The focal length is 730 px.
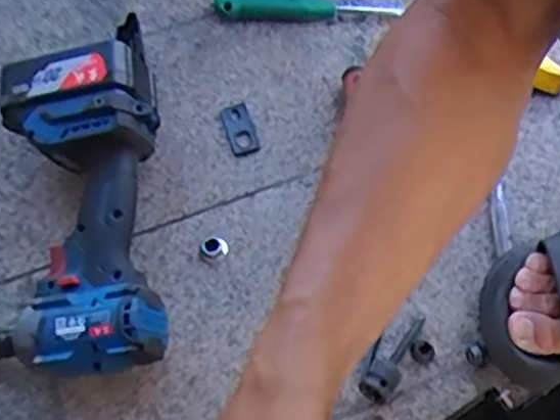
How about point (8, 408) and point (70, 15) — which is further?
point (70, 15)

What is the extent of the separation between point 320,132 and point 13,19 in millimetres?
315

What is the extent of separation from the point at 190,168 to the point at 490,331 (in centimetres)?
28.7

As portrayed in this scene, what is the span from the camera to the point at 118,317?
0.51m

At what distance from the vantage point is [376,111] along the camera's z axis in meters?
0.35

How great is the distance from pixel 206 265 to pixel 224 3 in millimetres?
257

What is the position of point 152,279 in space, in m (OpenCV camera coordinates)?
(-0.104, 0.057, 0.600)

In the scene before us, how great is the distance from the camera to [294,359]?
30.5 centimetres

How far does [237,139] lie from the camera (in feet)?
2.10

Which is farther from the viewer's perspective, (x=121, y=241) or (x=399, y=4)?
(x=399, y=4)

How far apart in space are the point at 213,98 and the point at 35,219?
189mm

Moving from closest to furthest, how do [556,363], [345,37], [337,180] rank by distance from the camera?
[337,180]
[556,363]
[345,37]

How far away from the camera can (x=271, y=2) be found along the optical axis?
2.307ft

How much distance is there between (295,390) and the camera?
11.85 inches

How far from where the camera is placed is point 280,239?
1.999ft

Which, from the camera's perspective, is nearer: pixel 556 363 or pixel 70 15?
pixel 556 363

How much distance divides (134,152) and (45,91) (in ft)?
0.28

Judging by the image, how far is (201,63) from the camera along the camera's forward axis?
2.237 feet

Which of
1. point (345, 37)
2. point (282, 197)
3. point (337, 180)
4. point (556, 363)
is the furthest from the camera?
point (345, 37)

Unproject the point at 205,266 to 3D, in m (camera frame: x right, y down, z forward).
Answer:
(-0.061, 0.046, 0.598)

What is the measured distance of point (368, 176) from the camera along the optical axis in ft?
1.12

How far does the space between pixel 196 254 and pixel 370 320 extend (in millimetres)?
295

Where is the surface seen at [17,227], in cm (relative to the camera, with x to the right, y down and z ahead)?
(-22.2, 1.5, 62.1)
